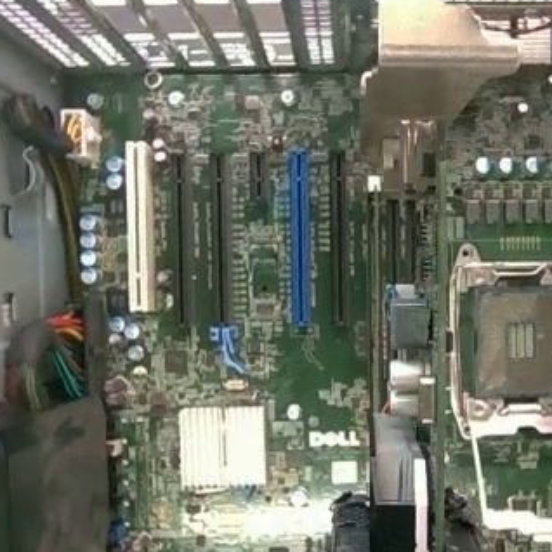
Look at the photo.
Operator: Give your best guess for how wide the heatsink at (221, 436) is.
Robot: To grasp the heatsink at (221, 436), the gripper must open about 4.3 cm.
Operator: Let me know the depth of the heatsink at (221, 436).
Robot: From the lens, the heatsink at (221, 436) is about 35.4 cm away.
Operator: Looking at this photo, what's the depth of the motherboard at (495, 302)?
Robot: The z-distance from the camera to the motherboard at (495, 302) is 36.0 cm.
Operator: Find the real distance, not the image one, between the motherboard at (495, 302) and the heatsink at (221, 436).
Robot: The actual distance between the motherboard at (495, 302) and the heatsink at (221, 436) is close to 15.9 cm.
